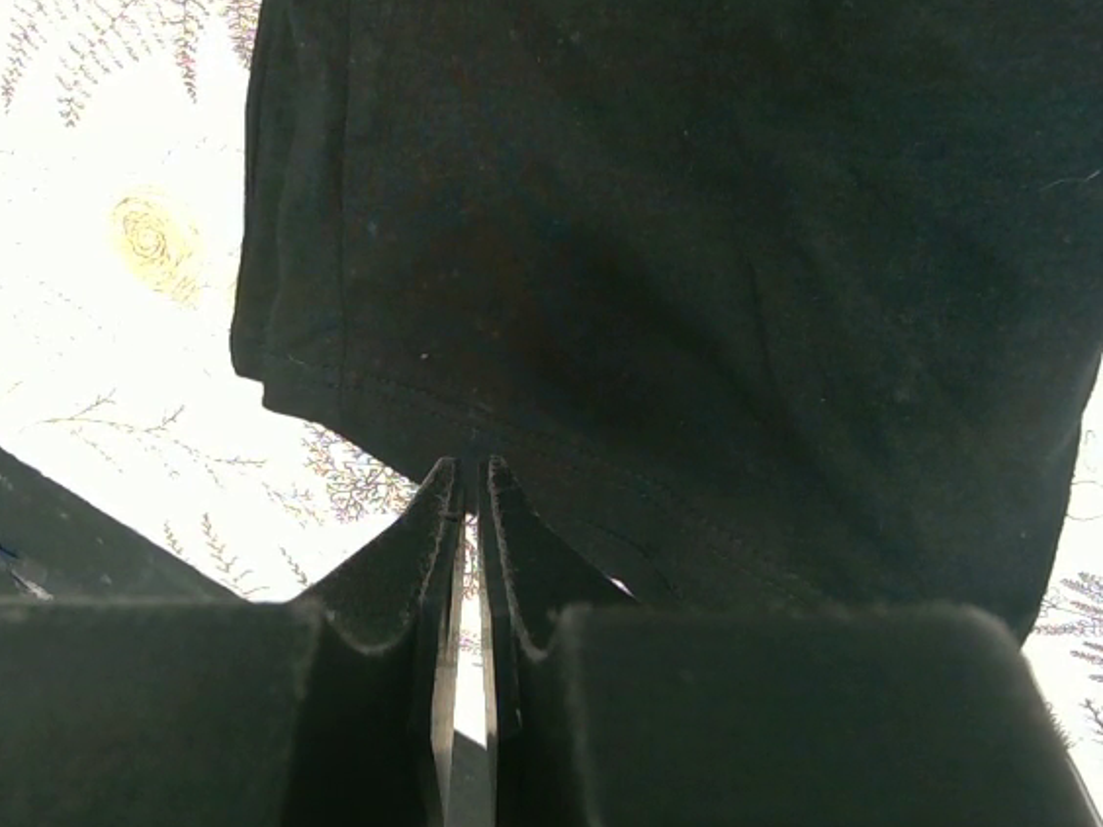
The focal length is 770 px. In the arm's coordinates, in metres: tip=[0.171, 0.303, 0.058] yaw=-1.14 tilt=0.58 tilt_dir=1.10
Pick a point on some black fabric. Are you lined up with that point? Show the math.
Black fabric: pixel (687, 206)
Where the gripper would land: (535, 394)
Error right in the picture ≈ 0.031 m
Error up in the picture ≈ 0.048 m
Picture right, in the arm's axes = (cos(yaw), sin(yaw)) = (cos(-1.14), sin(-1.14)) = (0.418, -0.909)
Picture up, in the arm's axes = (-sin(yaw), cos(yaw)) = (0.909, 0.418)
Move = error right * picture right + error up * picture up = 0.031 * (0.418, -0.909) + 0.048 * (0.909, 0.418) = (0.057, -0.008) m
Goal = tip + move = (0.171, 0.303) + (0.057, -0.008) = (0.228, 0.295) m
Length of the move = sqrt(0.057^2 + (-0.008)^2) = 0.058 m
Lined up (within 0.02 m)? 0.058 >= 0.02, so no
